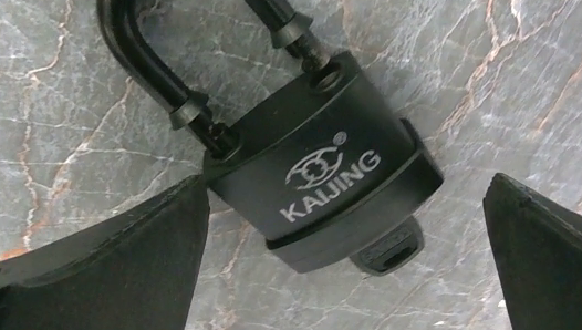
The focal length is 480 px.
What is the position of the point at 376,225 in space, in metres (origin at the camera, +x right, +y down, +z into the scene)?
(0.026, 0.018, 0.142)

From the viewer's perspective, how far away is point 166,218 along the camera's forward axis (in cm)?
12.0

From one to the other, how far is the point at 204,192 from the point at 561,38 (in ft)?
0.415

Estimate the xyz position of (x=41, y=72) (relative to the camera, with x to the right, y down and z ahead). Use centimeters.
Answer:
(-6.3, -2.4, 12.8)

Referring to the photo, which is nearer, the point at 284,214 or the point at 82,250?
the point at 82,250

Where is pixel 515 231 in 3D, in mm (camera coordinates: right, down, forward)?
(56, 17, 116)

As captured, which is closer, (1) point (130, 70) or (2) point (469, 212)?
(1) point (130, 70)

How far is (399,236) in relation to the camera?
0.529 ft

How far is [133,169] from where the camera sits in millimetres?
151

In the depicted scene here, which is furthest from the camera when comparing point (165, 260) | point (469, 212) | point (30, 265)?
point (469, 212)

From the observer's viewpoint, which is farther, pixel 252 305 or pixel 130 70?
pixel 252 305

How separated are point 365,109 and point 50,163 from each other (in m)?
0.091

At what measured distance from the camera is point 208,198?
163 mm

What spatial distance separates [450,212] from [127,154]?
12.2 centimetres

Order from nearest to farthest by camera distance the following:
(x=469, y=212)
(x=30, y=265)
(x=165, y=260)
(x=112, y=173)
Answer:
(x=30, y=265) < (x=165, y=260) < (x=112, y=173) < (x=469, y=212)

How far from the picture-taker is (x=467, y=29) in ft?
0.460

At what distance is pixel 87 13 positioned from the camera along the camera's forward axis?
12.1cm

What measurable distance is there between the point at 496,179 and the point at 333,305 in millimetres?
105

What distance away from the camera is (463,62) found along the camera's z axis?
0.483 feet

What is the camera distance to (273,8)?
0.117 meters

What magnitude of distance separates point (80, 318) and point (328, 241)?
7.3 cm

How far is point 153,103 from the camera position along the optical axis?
139 mm
